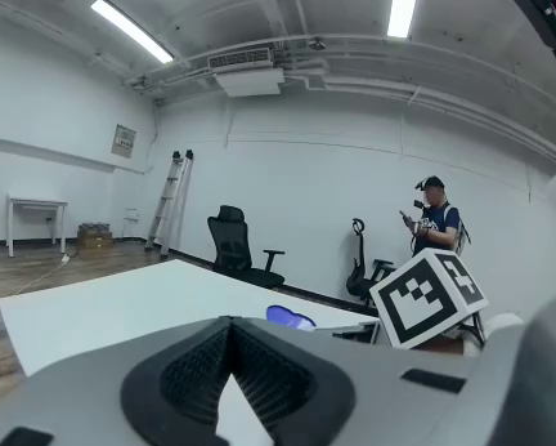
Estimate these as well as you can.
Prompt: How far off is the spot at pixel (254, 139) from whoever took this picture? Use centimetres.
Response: 284.7

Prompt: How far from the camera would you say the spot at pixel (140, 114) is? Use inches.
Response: 110.4

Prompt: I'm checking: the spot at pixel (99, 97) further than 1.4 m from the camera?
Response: Yep

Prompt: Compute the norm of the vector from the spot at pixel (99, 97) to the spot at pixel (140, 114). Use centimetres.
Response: 90.0

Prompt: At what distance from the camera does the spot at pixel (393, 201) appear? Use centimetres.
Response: 246.1

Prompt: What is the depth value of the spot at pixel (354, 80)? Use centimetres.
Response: 199.0

